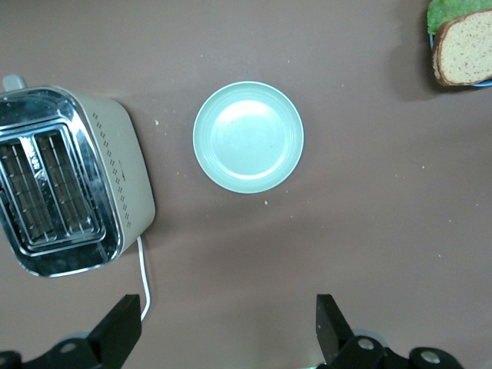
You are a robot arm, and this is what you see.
In camera coordinates, the toaster at (78, 201) has a depth of 16.4 in.
Compared with the fingertips, the toaster at (78, 201) sits off to the side by 9.1 in to the left.
From the end effector fingertips to the mint-green plate at (248, 134) it is 16.4 in.
In the gripper's own frame, the toaster at (78, 201)'s up/down displacement from the approach line is 0.8 in up.
